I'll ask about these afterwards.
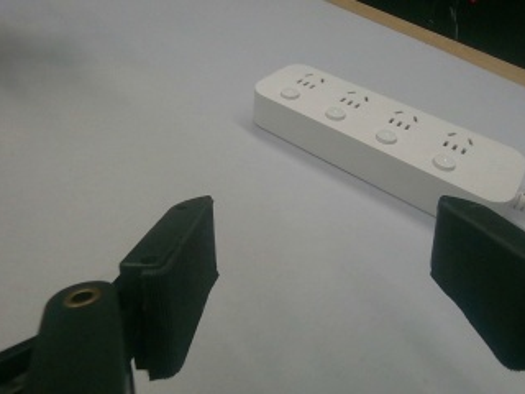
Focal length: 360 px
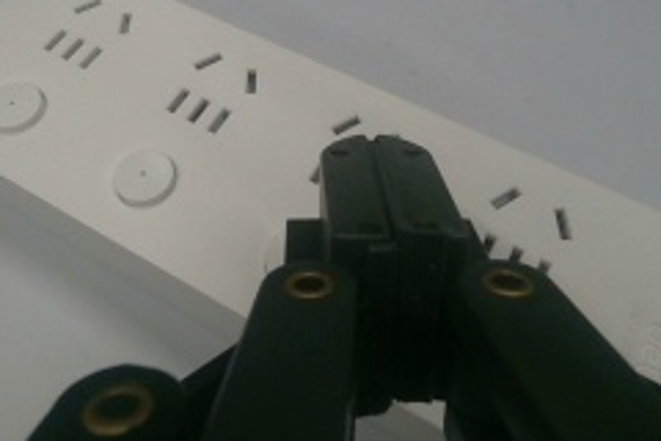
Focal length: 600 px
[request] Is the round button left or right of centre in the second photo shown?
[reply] left
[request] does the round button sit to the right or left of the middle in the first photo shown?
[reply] right
